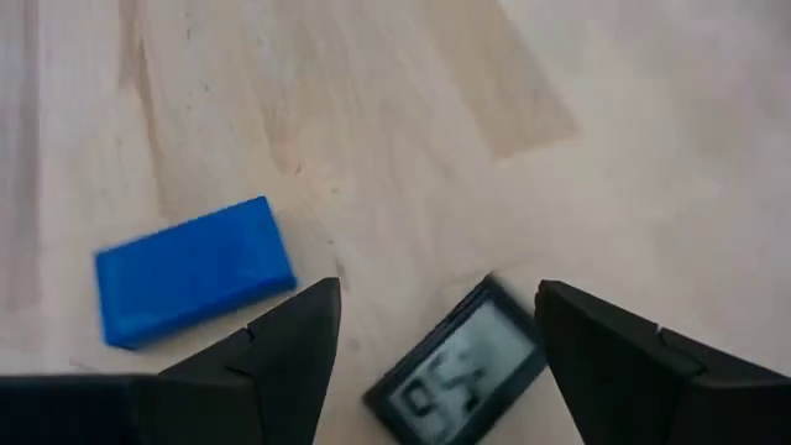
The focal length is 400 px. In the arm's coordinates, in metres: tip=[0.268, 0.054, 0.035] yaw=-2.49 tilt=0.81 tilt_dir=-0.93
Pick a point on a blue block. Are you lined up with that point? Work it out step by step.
Blue block: pixel (192, 268)
Where the gripper would land, going straight down: (424, 325)
Gap right in the picture ≈ -0.081 m
Gap up in the picture ≈ 0.014 m
Picture right, in the arm's axes = (cos(yaw), sin(yaw)) = (cos(-2.49), sin(-2.49)) = (-0.795, -0.606)
Picture up, in the arm's axes = (-sin(yaw), cos(yaw)) = (0.606, -0.795)
Move = gap right · picture right + gap up · picture up = -0.081 · (-0.795, -0.606) + 0.014 · (0.606, -0.795) = (0.073, 0.038) m
Goal = tip + move = (0.268, 0.054) + (0.073, 0.038) = (0.341, 0.092) m
Distance to move = √(0.073² + 0.038²) = 0.082 m
Lined up (within 0.02 m)? 0.082 ≥ 0.02, so no
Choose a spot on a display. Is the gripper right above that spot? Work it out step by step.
Display: pixel (464, 370)
Where the gripper would land, going straight down: (424, 325)
Gap right in the picture ≈ 0.012 m
Gap up in the picture ≈ -0.017 m
Picture right, in the arm's axes = (cos(yaw), sin(yaw)) = (cos(-2.49), sin(-2.49)) = (-0.795, -0.606)
Picture up, in the arm's axes = (-sin(yaw), cos(yaw)) = (0.606, -0.795)
Move = gap right · picture right + gap up · picture up = 0.012 · (-0.795, -0.606) + (-0.017) · (0.606, -0.795) = (-0.020, 0.006) m
Goal = tip + move = (0.268, 0.054) + (-0.020, 0.006) = (0.248, 0.060) m
Distance to move = √((-0.020)² + 0.006²) = 0.021 m
Lined up (within 0.02 m)? 0.021 ≥ 0.02, so no
